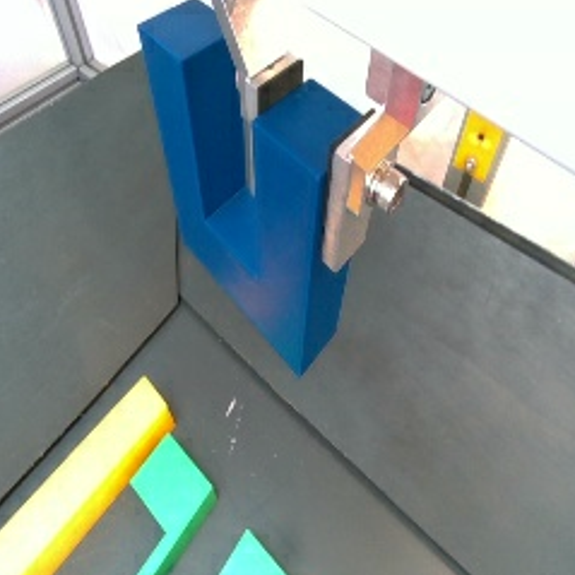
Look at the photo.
**Question:** Pixel (186, 193) is how far from the camera?
**Answer:** 7.9 in.

**Question:** Compute the depth of pixel (383, 316) in camera coordinates.
**Answer:** 13.7 in.

**Question:** Can you tell how far pixel (393, 381) is from the camera?
**Answer:** 13.6 in.

